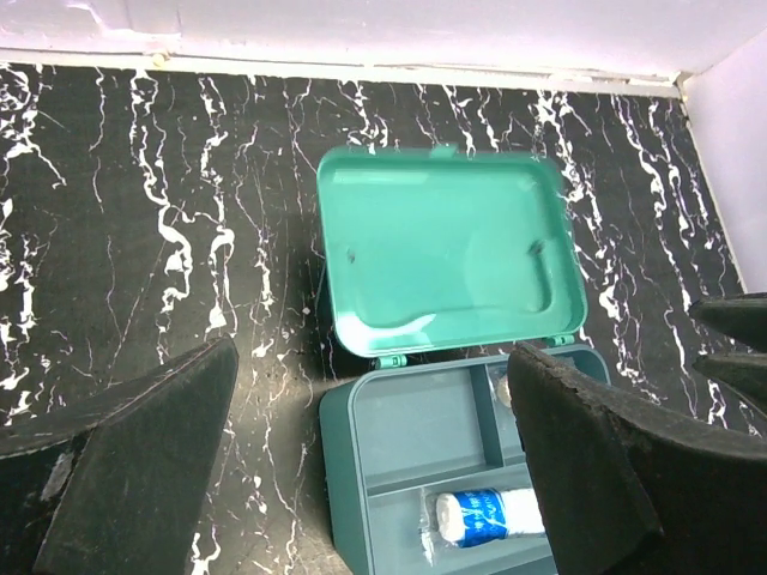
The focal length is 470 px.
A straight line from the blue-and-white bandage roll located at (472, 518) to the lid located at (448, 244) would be 20 centimeters long.
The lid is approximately 16 centimeters in width.
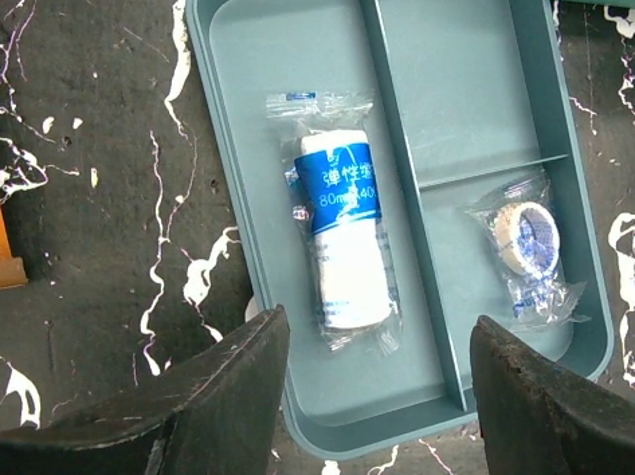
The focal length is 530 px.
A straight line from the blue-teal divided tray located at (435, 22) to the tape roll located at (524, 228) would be 11 centimeters long.
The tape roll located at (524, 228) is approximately 3 centimeters in width.
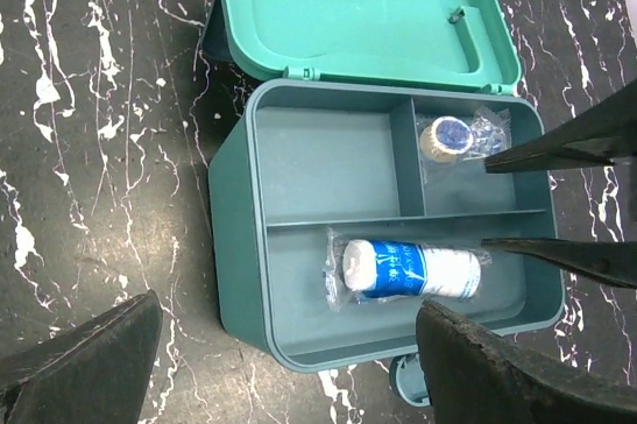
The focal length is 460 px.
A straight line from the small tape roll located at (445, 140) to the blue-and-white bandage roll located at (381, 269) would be 10 centimeters long.
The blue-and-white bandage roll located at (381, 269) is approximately 3 centimeters in width.
